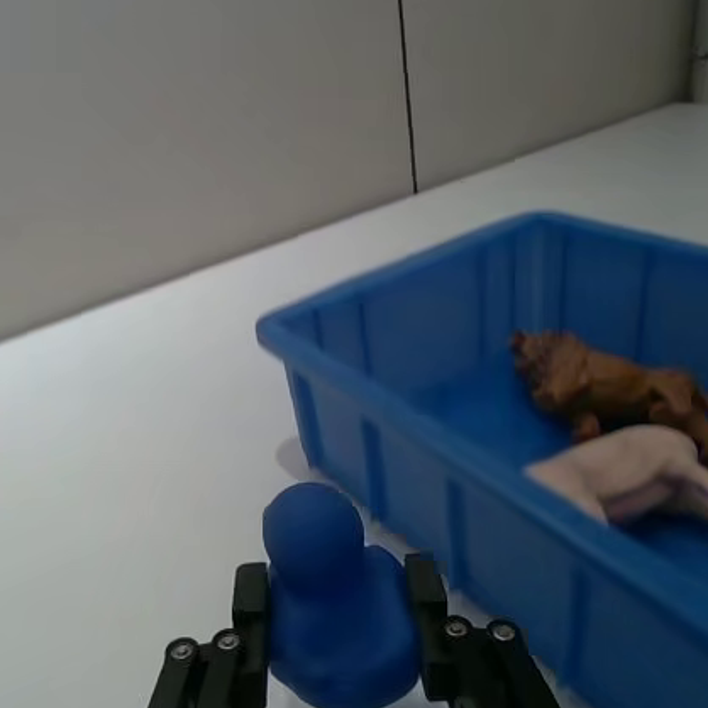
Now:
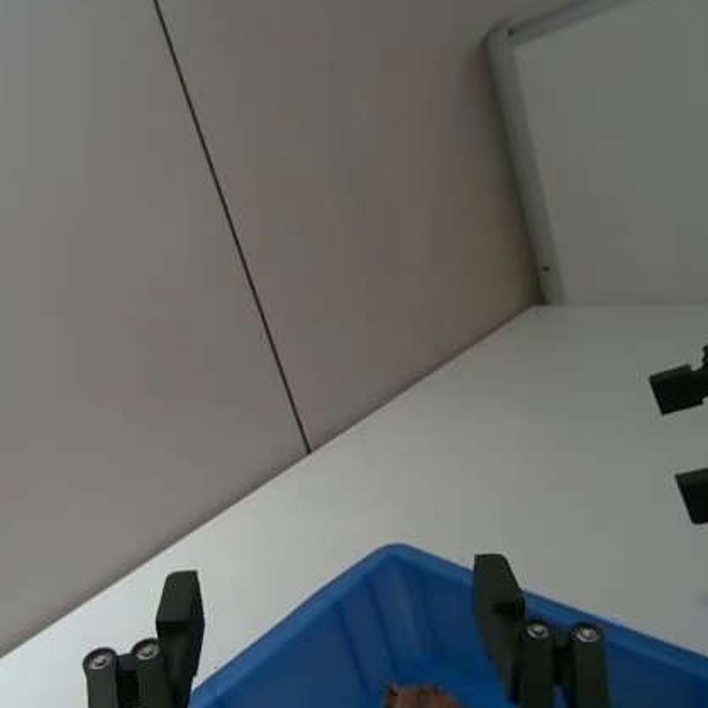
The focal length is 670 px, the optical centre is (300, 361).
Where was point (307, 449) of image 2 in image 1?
[414, 189]
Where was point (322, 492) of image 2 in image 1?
[431, 222]
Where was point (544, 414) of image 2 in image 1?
[682, 184]
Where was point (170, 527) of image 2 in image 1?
[272, 229]
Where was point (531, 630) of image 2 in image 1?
on the gripper
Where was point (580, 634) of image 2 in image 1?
on the gripper
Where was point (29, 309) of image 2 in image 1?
out of view
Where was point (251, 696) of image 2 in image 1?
[387, 302]
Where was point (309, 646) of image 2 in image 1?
[446, 277]
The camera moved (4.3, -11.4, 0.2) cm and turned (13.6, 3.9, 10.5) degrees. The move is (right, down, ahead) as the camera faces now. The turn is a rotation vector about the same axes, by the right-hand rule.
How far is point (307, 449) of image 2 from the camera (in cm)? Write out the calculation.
In image 1: (414, 189)
Lens distortion: small
Corrected for the turn = (414, 189) rotated by (-13.6, -3.9, -10.5) degrees = (347, 339)
Disparity in y = 339 - 449 = -110 px
Pixels from centre = 339 - 361 = -22 px
Depth = (focal length * move down - pixels from centre * move ahead) / disparity = (670 * (-11.4) - (-22) * 0.2) / (-110) = (-7638 - (-4.4)) / (-110) = -7633.6 / (-110) = 69.4 cm
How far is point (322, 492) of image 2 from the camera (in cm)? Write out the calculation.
In image 1: (431, 222)
Lens distortion: small
Corrected for the turn = (431, 222) rotated by (-13.6, -3.9, -10.5) degrees = (370, 366)
Disparity in y = 366 - 492 = -126 px
Pixels from centre = 366 - 361 = 5 px
Depth = (focal length * move down - pixels from centre * move ahead) / disparity = (670 * (-11.4) - 5 * 0.2) / (-126) = (-7638 - 1) / (-126) = -7639 / (-126) = 60.6 cm
